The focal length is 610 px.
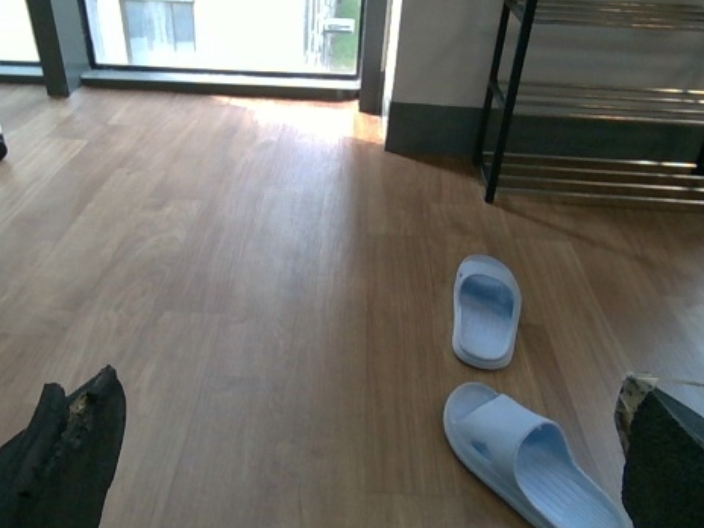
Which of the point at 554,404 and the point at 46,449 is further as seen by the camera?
the point at 554,404

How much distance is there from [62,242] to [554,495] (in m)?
0.860

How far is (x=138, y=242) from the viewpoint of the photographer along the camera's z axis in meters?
1.041

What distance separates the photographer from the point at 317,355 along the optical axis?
0.825 m

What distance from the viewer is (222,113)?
1.597 m

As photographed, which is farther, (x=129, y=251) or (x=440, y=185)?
(x=440, y=185)

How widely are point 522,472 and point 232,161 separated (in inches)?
36.46

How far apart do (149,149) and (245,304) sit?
0.652m

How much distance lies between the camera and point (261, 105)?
65.14 inches

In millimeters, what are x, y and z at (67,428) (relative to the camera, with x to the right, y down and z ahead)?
(-38, 22, 79)

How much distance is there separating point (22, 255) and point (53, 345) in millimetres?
262

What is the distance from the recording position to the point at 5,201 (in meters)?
1.138

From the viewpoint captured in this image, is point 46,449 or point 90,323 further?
point 90,323

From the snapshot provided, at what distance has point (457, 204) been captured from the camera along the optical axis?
1214 mm

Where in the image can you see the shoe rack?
(638,96)

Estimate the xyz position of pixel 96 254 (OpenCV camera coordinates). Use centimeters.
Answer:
(-43.5, -1.7, 100.1)

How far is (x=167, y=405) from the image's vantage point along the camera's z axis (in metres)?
0.734

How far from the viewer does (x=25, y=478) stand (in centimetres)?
7.0
